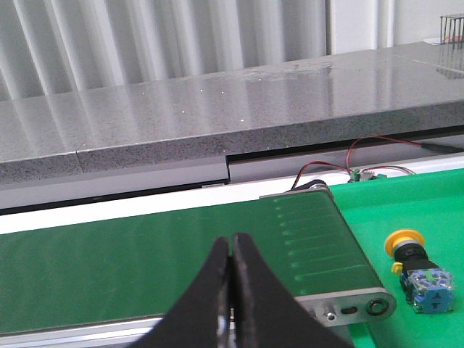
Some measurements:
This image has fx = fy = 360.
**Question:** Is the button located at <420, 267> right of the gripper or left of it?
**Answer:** Hmm, right.

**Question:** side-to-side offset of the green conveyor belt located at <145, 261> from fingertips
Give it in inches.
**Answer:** Roughly 3.2 inches to the left.

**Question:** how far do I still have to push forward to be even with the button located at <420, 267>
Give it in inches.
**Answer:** About 7.0 inches.

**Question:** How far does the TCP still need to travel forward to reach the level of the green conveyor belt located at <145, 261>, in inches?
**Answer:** 6.9 inches.

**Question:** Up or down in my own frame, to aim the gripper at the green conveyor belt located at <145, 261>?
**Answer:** It's down in the gripper's frame.

